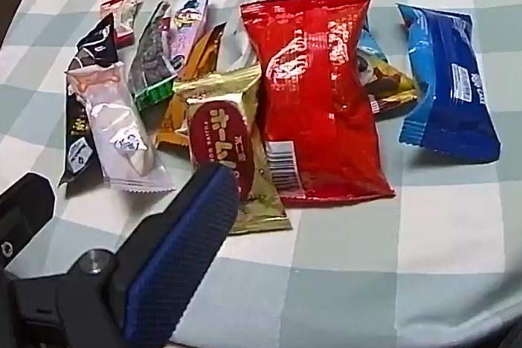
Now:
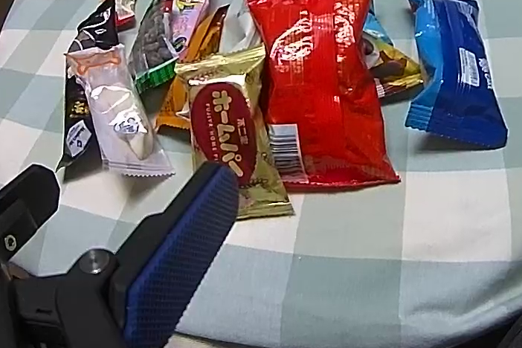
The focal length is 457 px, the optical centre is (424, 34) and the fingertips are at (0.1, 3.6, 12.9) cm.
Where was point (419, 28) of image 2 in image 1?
[412, 44]
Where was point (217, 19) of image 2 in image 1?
[214, 37]
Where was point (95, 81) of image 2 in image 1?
[95, 99]
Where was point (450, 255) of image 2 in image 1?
[445, 267]
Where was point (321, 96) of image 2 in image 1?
[316, 113]
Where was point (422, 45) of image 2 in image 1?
[416, 61]
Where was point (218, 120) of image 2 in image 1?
[217, 138]
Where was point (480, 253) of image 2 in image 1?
[474, 265]
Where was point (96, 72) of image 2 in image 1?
[96, 90]
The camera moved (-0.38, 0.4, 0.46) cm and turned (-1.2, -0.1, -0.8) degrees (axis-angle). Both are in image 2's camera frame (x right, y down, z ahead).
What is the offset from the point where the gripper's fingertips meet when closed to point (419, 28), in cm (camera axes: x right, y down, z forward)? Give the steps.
Same point in image 1: (412, 44)
Lens distortion: small
Corrected for the turn = (412, 44) rotated by (1.2, 0.1, 0.8) degrees = (413, 34)
Disparity in x = 413 - 419 = -6 px, too small to triangulate
Estimated depth ≈ 27.9 cm
Right of the camera = (x - centre x) · depth / focal length = (419 - 424) · 27.9 / 457 = -0.3 cm
Down from the camera = (y - centre y) · depth / focal length = (28 - 34) · 27.9 / 457 = -0.4 cm
Offset = (right, down, depth) - fingertips = (-0.3, -0.4, 27.9) - (0.1, 3.6, 12.9) = (-0.4, -4.0, 15.0) cm
Is that point where the fingertips would close? no
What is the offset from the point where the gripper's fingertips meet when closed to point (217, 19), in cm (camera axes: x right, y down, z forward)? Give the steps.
Same point in image 1: (214, 37)
Lens distortion: too large to triangulate
Estimated depth ≈ 27.6 cm
Right of the camera ≈ -13.5 cm
Down from the camera ≈ -1.0 cm
Offset = (right, down, depth) - fingertips = (-13.5, -1.0, 27.6) - (0.1, 3.6, 12.9) = (-13.6, -4.6, 14.7) cm
Is that point where the fingertips would close? no
